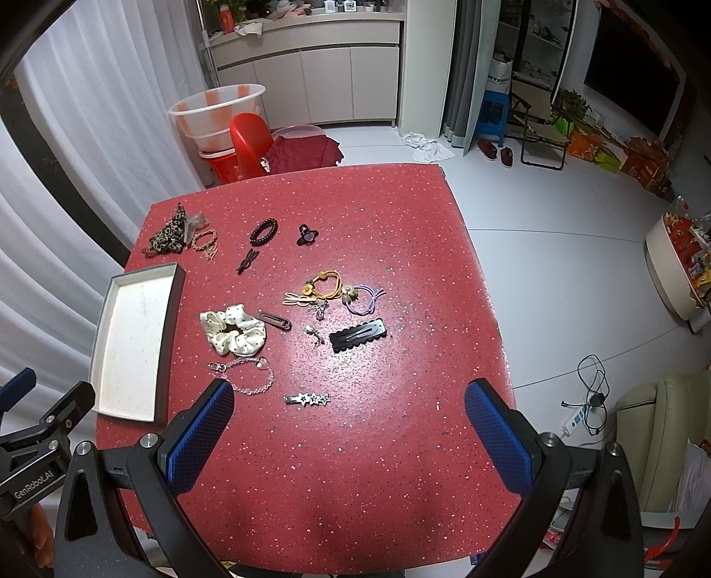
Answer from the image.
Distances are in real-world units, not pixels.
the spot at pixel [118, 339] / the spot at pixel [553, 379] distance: 141.9 centimetres
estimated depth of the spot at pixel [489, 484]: 28.5 centimetres
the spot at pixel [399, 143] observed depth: 151.8 centimetres
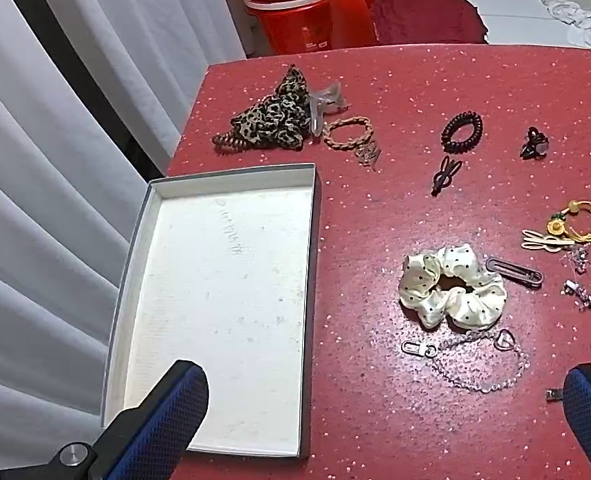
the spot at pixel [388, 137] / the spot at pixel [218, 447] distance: 38.3 centimetres
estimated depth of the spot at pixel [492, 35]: 134.7 centimetres
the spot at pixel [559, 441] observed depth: 28.4 centimetres
